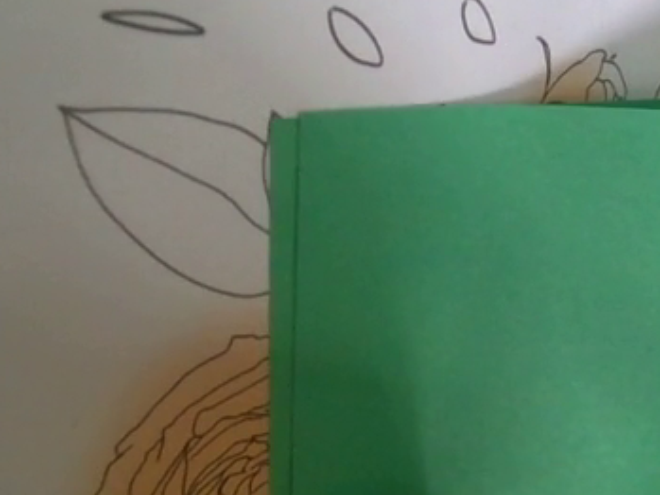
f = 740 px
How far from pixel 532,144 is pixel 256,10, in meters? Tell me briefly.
The distance is about 0.033 meters.
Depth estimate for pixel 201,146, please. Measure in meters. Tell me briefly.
Roughly 0.063 meters from the viewpoint.
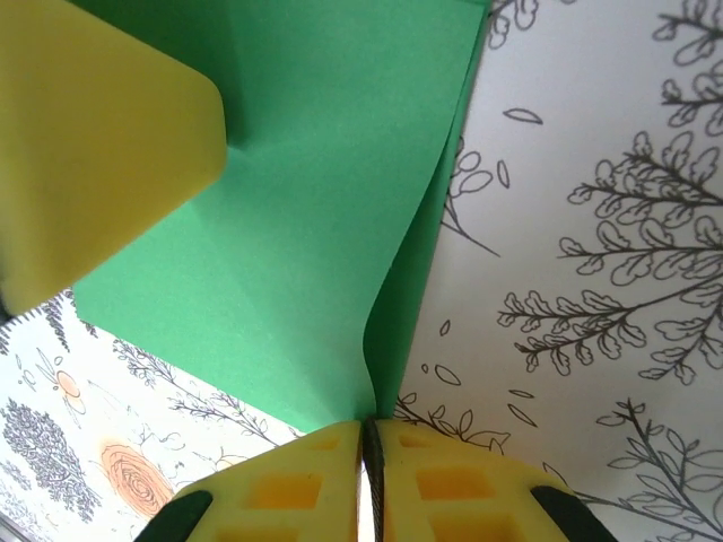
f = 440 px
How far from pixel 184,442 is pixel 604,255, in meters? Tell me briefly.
The distance is about 0.121 meters.
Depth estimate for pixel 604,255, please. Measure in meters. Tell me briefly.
Roughly 0.060 meters from the viewpoint.
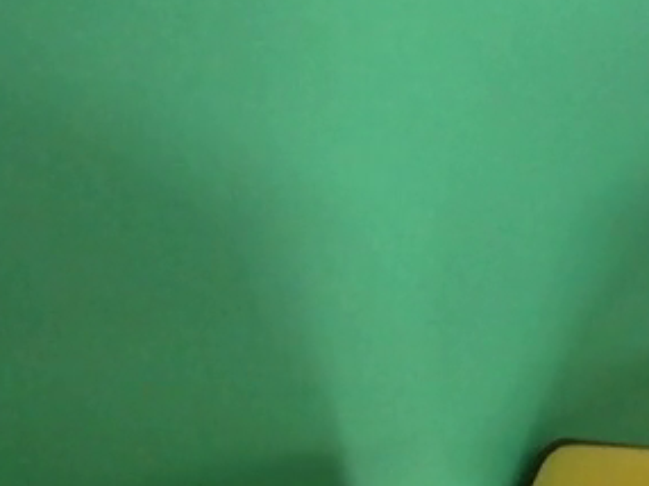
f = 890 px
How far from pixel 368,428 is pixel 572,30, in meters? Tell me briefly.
The distance is about 0.057 meters.
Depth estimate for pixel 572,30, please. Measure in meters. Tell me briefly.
Roughly 0.113 meters from the viewpoint.
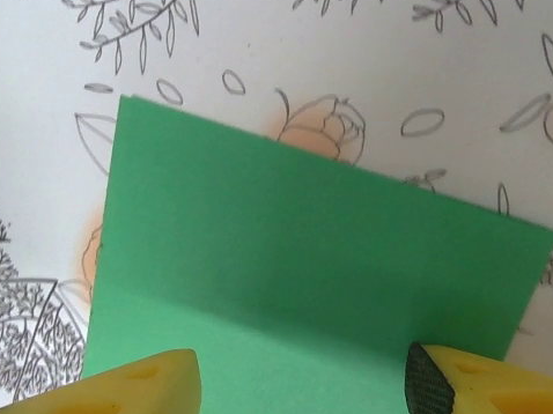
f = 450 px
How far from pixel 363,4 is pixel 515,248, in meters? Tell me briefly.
The distance is about 0.054 meters.
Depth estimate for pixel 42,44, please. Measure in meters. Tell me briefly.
Roughly 0.109 meters from the viewpoint.
